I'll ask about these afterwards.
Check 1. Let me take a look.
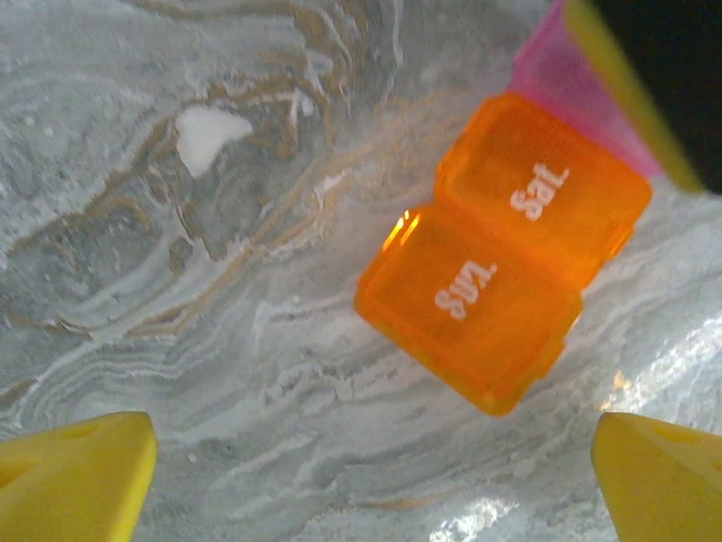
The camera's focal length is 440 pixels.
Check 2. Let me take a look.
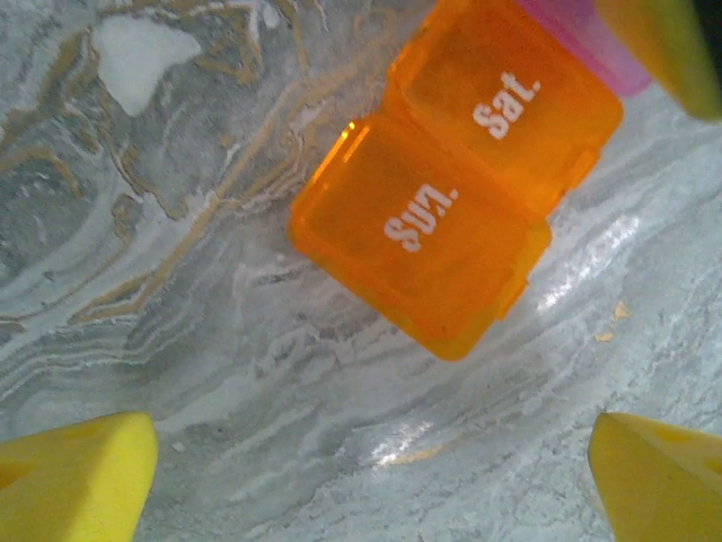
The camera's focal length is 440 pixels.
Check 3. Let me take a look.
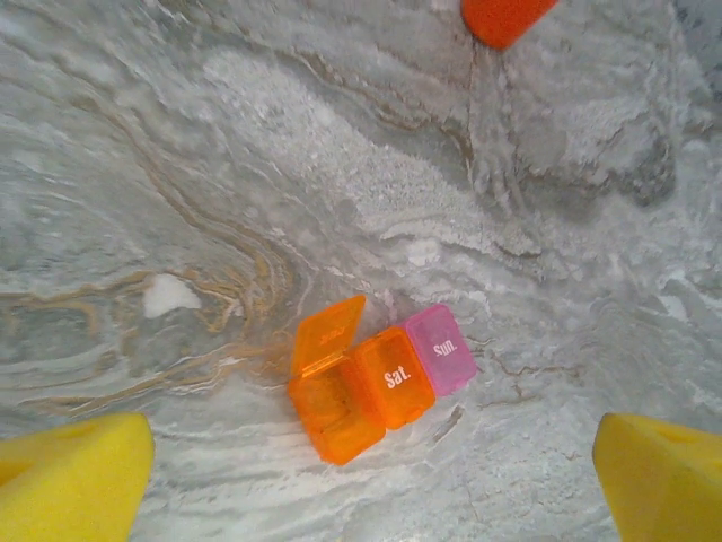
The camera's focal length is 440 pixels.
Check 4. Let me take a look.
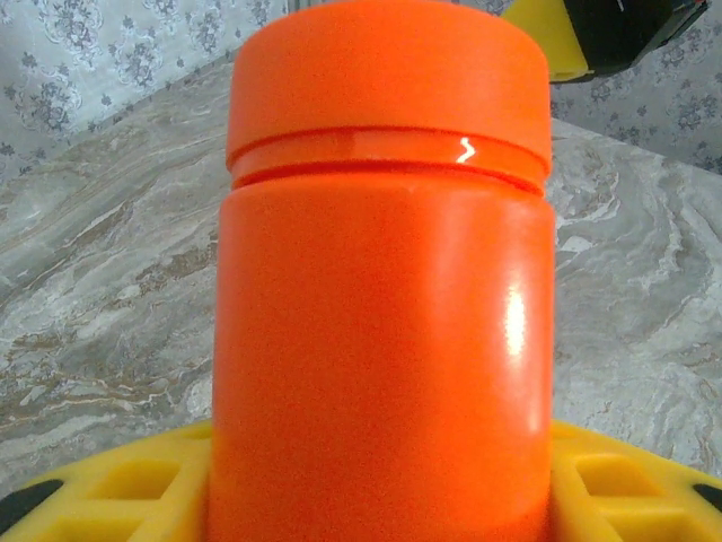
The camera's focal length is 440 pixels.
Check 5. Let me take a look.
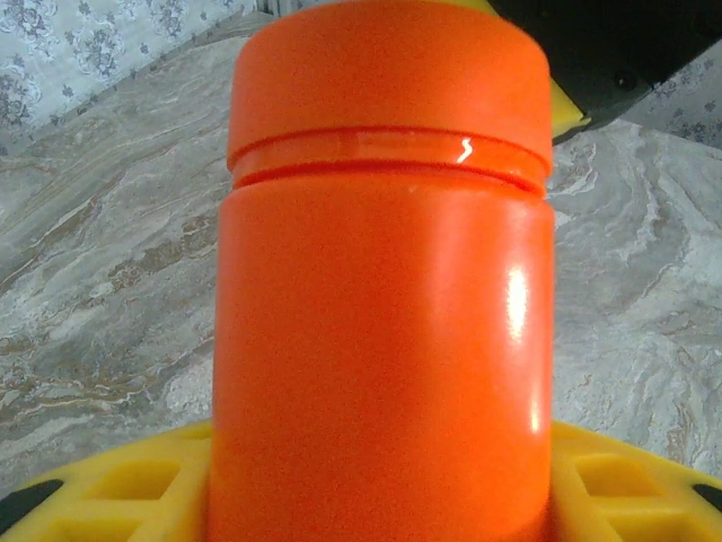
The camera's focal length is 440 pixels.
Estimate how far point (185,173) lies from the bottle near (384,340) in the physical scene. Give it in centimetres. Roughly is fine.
43 cm
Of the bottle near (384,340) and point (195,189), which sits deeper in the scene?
Point (195,189)
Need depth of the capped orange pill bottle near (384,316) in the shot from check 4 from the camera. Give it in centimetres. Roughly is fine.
5 cm
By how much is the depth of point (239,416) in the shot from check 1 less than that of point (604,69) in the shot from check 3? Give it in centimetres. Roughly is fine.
27 cm
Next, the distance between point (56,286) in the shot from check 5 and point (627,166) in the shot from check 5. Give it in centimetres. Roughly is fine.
57 cm
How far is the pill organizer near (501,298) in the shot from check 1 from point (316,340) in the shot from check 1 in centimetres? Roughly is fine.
5 cm
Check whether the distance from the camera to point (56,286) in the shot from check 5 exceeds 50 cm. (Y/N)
N
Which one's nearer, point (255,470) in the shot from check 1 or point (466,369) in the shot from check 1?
Point (466,369) in the shot from check 1
